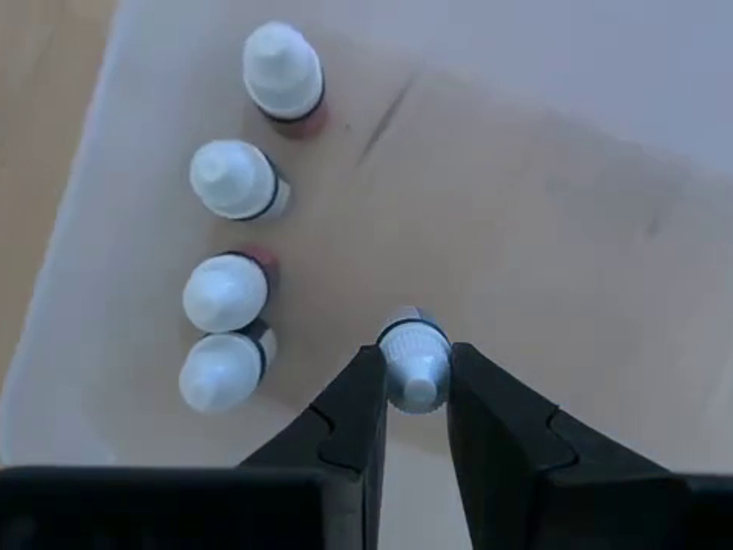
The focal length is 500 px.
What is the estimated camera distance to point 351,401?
0.076m

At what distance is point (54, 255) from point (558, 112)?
0.157 meters

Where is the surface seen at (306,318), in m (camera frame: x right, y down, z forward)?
(-0.018, 0.013, 0.150)

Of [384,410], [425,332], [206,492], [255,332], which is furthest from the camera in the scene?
[255,332]

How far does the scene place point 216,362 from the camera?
0.369ft

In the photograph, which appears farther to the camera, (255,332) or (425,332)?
(255,332)

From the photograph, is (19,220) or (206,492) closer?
(206,492)

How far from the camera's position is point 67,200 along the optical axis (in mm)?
143

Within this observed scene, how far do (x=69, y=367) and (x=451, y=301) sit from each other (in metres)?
0.118

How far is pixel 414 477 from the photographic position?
15.3 cm

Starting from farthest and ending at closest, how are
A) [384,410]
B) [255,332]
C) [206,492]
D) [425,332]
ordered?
[255,332] > [425,332] > [384,410] > [206,492]

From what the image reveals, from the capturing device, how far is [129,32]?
0.141 metres

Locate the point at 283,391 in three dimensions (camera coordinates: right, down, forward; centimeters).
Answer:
(-2.6, 3.6, 15.1)

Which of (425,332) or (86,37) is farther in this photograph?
(86,37)

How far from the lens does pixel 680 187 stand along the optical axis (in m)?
0.156

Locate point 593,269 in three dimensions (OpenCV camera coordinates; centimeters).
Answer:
(7.1, -0.2, 15.6)

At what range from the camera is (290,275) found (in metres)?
0.149

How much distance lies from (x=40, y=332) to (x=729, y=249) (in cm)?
21.5

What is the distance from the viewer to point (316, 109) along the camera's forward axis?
0.143 meters

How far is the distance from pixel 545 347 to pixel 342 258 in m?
0.070

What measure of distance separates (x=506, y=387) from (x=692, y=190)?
4.64 inches

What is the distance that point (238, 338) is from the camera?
123 millimetres

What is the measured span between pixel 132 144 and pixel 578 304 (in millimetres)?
144
